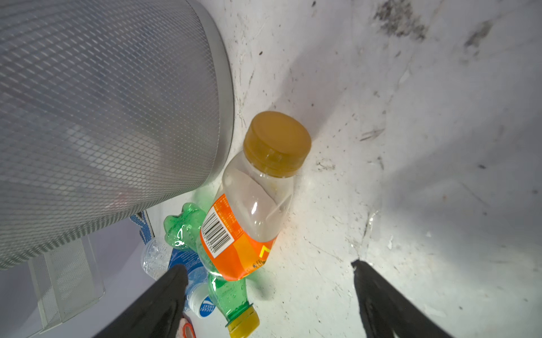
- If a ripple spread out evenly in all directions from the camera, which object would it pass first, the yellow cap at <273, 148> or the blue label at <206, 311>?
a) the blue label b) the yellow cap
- b
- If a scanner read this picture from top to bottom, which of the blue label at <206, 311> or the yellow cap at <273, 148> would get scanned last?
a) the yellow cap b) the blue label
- b
